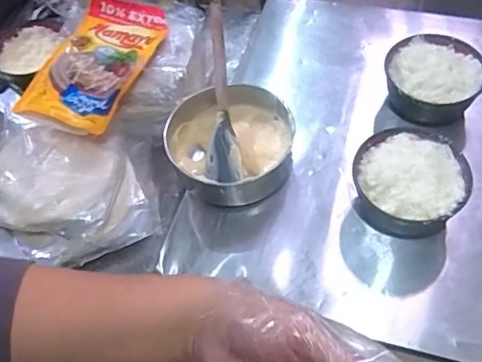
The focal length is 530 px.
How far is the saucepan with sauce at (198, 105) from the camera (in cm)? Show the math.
Endpoints: (162, 137), (294, 137)
Real span ≈ 18.7 cm
Span in the image = 294 − 162 = 132 px
Depth = focal length × real span ÷ span in the image = 530 × 18.7 ÷ 132 = 75.1 cm
